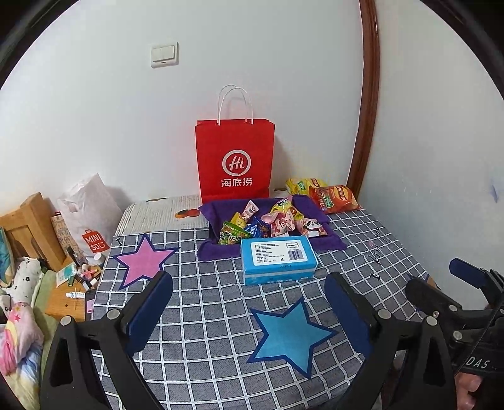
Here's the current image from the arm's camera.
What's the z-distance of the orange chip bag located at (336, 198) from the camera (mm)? About 626 millimetres.
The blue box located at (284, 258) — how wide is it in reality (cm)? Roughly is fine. 10 centimetres, roughly.
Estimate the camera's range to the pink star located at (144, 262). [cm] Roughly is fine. Somewhere near 43 centimetres.
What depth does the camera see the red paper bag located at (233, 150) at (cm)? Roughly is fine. About 52 centimetres.
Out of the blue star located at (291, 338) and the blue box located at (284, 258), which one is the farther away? I think the blue box.
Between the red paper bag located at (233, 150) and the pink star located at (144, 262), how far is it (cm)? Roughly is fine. My estimate is 38 centimetres.
